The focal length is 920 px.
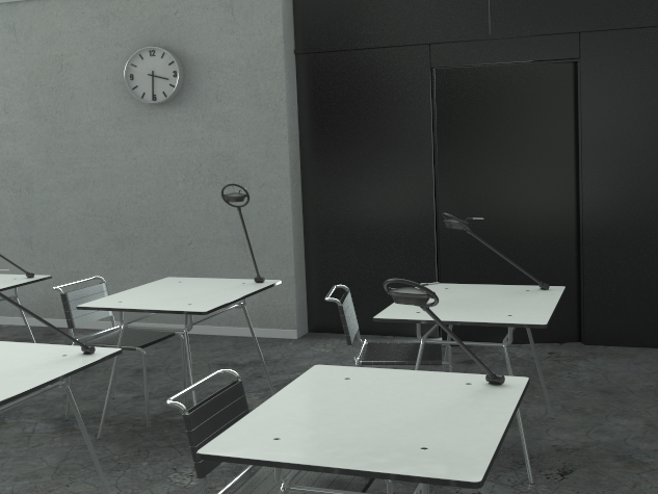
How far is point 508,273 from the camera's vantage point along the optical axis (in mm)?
6052

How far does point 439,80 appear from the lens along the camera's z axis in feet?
19.3

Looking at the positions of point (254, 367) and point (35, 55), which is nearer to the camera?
point (254, 367)

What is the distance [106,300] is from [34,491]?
1027mm

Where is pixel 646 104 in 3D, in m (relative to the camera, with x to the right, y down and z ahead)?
(1.93, -0.87, 5.73)

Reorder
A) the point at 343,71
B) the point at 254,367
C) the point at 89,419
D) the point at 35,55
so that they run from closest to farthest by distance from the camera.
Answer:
the point at 89,419, the point at 254,367, the point at 343,71, the point at 35,55

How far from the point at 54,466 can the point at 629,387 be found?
3.02 meters

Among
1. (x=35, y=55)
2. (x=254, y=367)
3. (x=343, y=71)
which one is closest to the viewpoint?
(x=254, y=367)

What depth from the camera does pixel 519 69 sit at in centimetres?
588

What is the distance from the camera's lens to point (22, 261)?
7115mm

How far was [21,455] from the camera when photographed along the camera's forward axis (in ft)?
13.9

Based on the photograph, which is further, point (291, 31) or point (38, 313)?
point (38, 313)

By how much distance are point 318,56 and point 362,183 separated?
0.93 meters

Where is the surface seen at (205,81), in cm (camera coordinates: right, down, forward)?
(-87, -116, 640)

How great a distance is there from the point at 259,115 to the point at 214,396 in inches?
149

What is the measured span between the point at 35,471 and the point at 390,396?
2032 millimetres

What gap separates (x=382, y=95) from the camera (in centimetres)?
624

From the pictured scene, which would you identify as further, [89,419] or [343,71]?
[343,71]

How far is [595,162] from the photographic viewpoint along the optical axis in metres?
5.86

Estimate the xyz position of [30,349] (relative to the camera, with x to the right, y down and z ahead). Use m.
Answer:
(-1.13, 0.39, 3.45)

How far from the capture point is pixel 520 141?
5.93m

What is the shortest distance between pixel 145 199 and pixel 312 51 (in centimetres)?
163

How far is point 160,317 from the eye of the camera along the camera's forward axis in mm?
6796
